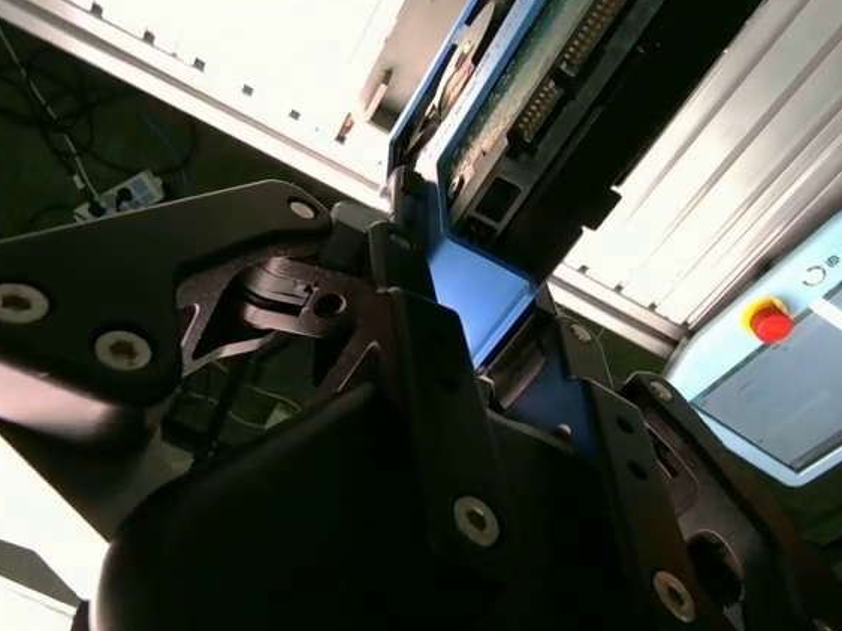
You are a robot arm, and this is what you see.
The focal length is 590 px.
Find the distance between the red button @ x=772, y=325 and the camera. (Unit: cm) Round it. Digits only.
48
Determine the physical width of the red button @ x=772, y=325. (Unit: cm) Round it. Digits only.
3
